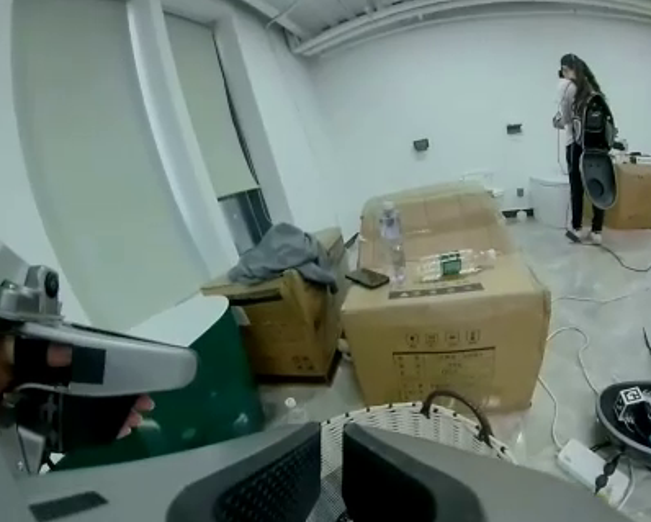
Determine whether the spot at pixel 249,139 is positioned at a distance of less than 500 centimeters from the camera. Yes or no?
Yes
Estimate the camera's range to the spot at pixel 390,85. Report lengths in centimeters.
Roughly 264.4 centimeters from the viewpoint.
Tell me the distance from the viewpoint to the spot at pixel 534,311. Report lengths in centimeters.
46.8 centimeters or so.
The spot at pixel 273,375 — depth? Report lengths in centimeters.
It's 104.2 centimeters away.
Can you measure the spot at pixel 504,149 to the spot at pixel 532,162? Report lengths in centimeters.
That's roughly 35.3 centimeters.
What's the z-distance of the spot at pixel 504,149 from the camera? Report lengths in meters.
I'd say 2.367 meters.
